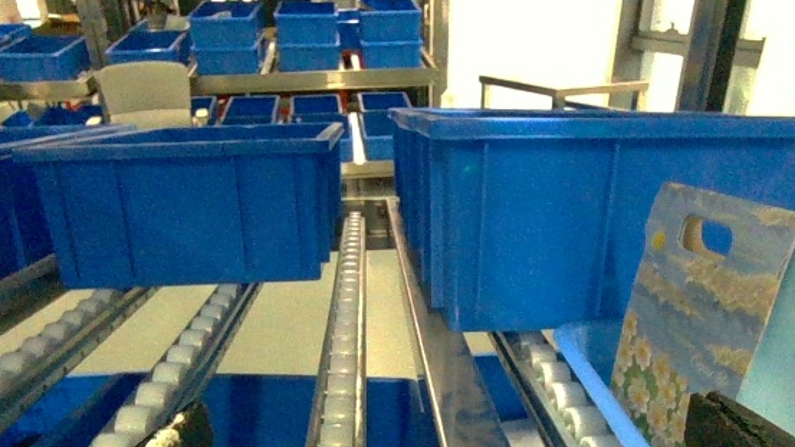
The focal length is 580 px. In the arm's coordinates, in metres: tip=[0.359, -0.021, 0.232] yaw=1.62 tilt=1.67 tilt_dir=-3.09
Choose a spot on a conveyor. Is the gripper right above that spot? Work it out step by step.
Conveyor: at (341, 406)
Going straight down, the gripper lands: below the image
Error right in the image ≈ -0.058 m
Error up in the image ≈ 0.261 m
Image right, in the arm's axes = (cos(yaw), sin(yaw)) = (cos(1.62), sin(1.62)) = (-0.049, 0.999)
Image up, in the arm's axes = (-sin(yaw), cos(yaw)) = (-0.999, -0.049)
Move = error right · image right + error up · image up = -0.058 · (-0.049, 0.999) + 0.261 · (-0.999, -0.049) = (-0.258, -0.071) m
Target = tip + move = (0.359, -0.021) + (-0.258, -0.071) = (0.101, -0.092) m
Length of the move = √((-0.258)² + (-0.071)²) = 0.268 m
Lined up (within 0.02 m)? 0.268 ≥ 0.02, so no
